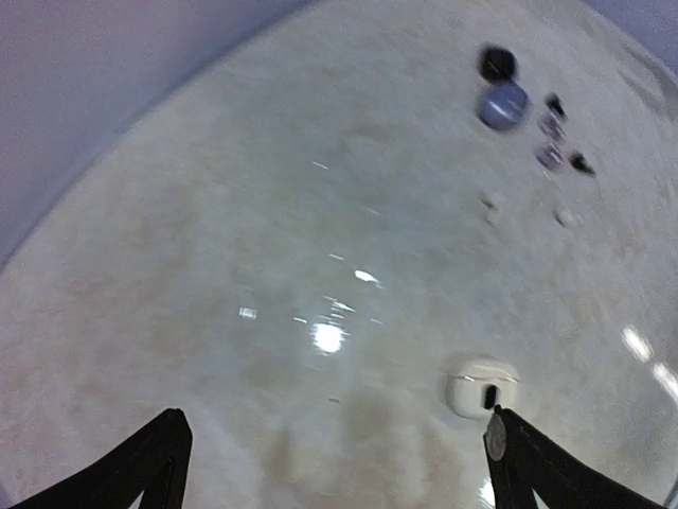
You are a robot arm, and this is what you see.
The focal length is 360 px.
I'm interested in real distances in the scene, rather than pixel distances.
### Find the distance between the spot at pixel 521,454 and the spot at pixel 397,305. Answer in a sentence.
It's about 8.0 in.

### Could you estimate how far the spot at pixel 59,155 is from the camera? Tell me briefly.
12.3 in from the camera.

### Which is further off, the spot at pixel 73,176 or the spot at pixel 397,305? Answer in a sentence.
That would be the spot at pixel 73,176.

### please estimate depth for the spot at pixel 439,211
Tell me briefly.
Depth: 12.0 in.

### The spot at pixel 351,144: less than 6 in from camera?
no

